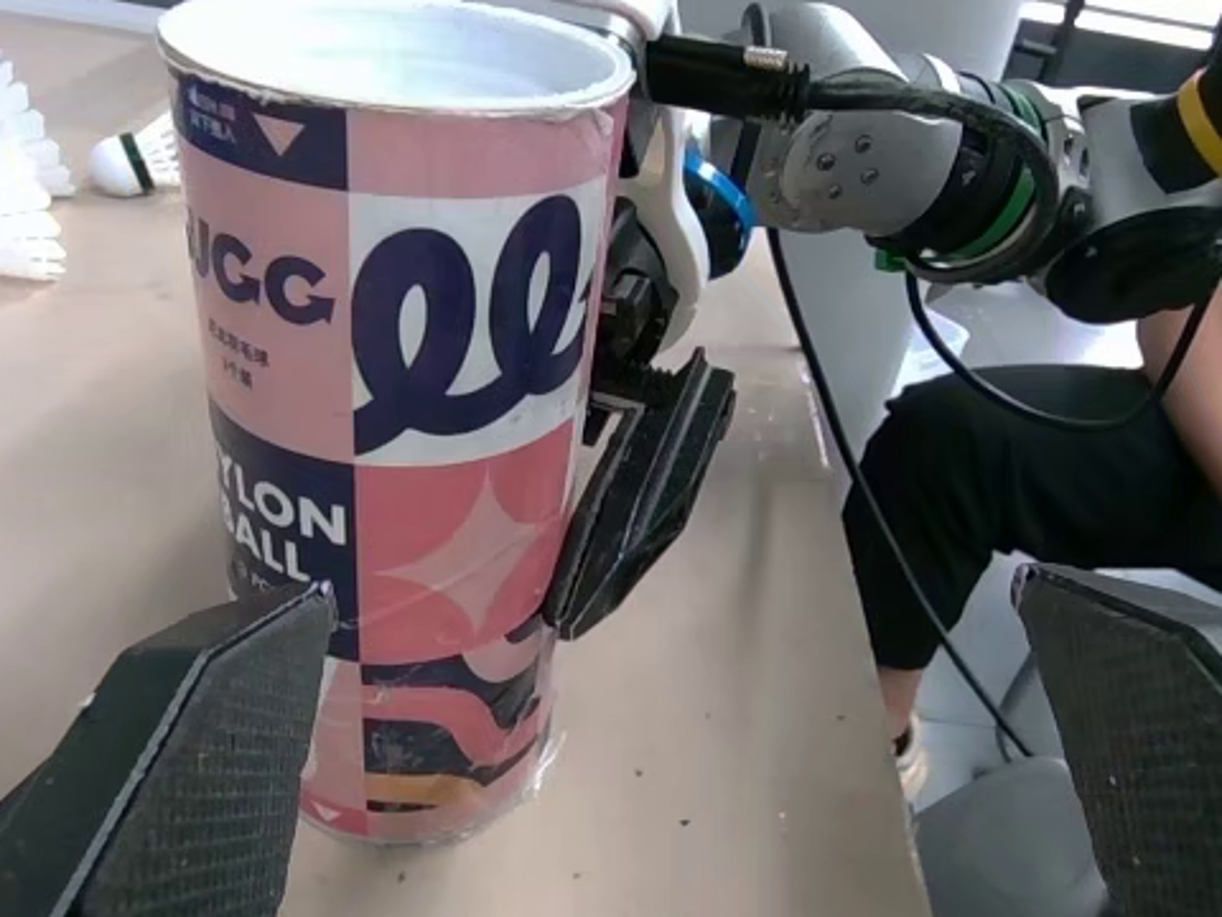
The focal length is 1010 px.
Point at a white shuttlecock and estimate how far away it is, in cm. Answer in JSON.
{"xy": [133, 164], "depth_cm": 43.8}
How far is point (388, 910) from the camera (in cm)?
19.1
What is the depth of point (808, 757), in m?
0.236
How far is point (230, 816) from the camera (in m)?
0.076
